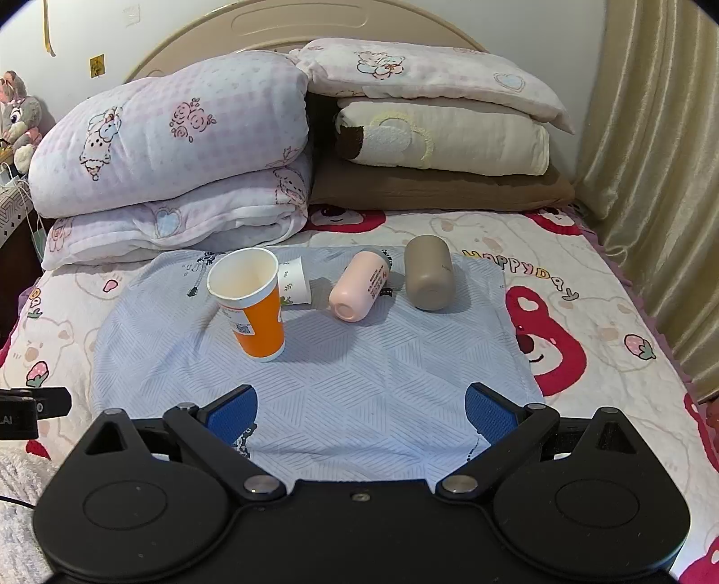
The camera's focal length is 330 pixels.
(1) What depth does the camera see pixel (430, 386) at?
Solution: 41.5 centimeters
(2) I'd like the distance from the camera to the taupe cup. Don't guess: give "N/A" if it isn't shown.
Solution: 46.9 centimeters
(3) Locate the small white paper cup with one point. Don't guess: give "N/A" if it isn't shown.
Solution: (295, 283)
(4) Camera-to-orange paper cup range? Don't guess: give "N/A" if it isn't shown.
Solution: 34.7 centimeters
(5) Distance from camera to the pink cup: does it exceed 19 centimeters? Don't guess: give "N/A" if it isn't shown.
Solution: yes
